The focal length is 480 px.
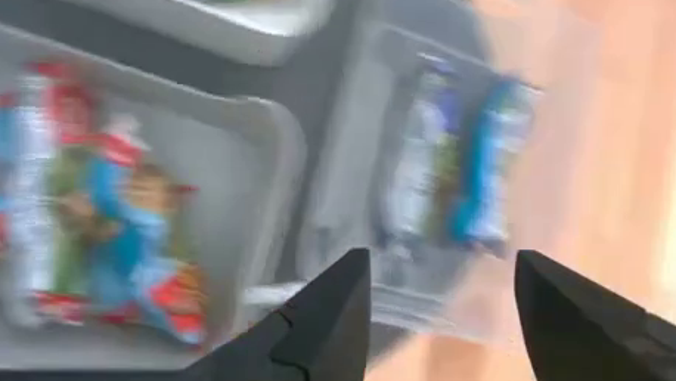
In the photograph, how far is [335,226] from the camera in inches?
12.34

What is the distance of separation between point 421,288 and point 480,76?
0.16 meters

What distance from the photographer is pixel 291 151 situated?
0.31m

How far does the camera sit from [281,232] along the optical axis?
1.001 feet

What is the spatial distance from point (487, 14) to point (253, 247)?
0.24 meters

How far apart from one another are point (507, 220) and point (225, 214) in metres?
0.20

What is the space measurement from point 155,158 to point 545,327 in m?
0.25

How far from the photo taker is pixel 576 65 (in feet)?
1.19

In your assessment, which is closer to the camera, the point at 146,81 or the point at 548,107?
the point at 146,81

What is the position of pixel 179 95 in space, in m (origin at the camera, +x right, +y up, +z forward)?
(-0.085, 0.051, 0.266)

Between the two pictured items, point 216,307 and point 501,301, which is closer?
point 216,307

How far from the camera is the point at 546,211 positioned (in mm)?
351

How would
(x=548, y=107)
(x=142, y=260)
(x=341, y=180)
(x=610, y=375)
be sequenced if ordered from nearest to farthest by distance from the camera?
1. (x=610, y=375)
2. (x=142, y=260)
3. (x=341, y=180)
4. (x=548, y=107)

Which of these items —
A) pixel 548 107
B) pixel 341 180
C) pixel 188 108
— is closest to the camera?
pixel 188 108

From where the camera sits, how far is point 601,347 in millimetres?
65

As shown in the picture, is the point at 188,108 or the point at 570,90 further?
the point at 570,90

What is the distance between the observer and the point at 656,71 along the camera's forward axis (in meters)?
0.38

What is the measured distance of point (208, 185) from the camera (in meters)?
0.29

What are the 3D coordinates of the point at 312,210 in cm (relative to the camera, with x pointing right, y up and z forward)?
(-1.6, -1.3, 31.0)

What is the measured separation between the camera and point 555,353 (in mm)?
79

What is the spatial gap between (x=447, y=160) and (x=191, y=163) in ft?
0.52

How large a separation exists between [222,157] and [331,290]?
8.94 inches

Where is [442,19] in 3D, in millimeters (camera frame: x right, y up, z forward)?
(76, 124, 338)
